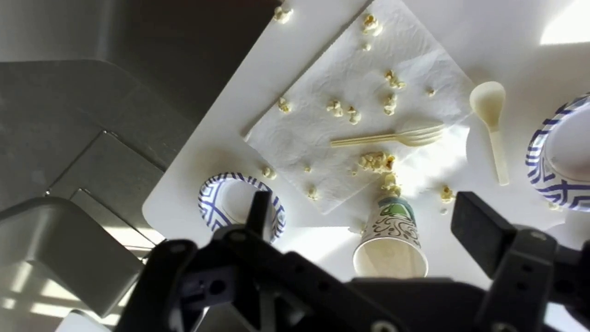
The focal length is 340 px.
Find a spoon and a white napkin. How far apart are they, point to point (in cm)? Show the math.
Spoon: at (488, 93), depth: about 39.0 cm
White napkin: at (289, 137), depth: about 49.3 cm
Difference across the image: about 23.5 cm
Depth difference = 49.3 - 39.0 = 10.3 cm
Distance = sqrt(difference across the image^2 + depth difference^2) = sqrt(23.5^2 + 10.3^2) = 25.7 cm
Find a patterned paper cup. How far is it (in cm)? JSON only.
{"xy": [388, 256], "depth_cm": 39.1}
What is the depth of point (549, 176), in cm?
41.1
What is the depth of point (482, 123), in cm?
41.1
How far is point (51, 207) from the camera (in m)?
1.254
